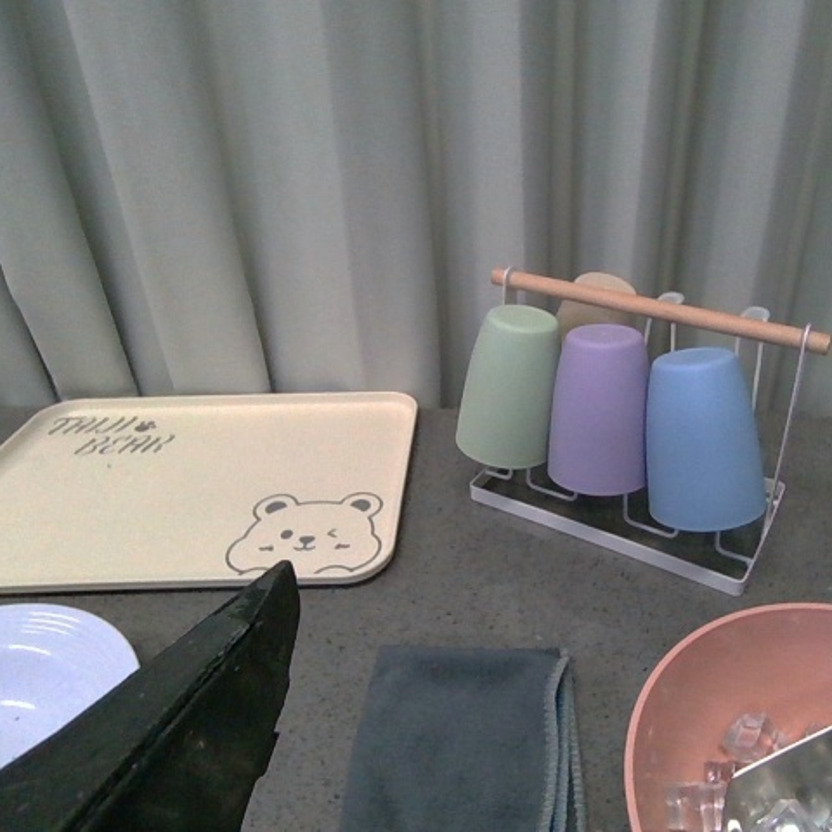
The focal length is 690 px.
<question>Need the green cup's length.</question>
<answer>I make the green cup about 119 mm.</answer>
<question>Quick one: depth of the plate at pixel (35, 663)?</question>
<answer>I'd estimate 418 mm.</answer>
<question>Could a parallel gripper set to 87 mm close around the green cup? Yes or no?</question>
<answer>yes</answer>
